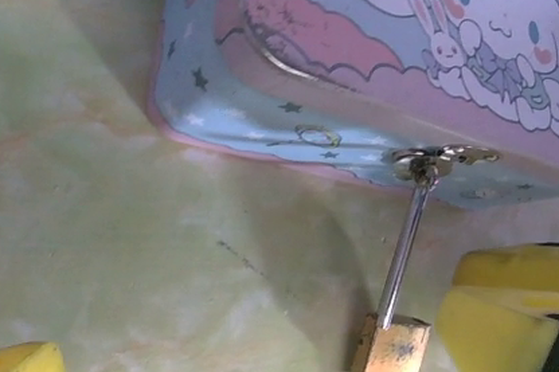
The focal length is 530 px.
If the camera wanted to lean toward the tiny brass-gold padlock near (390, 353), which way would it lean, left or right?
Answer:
right
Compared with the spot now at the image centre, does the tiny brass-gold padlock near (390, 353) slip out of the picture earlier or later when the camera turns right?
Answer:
later
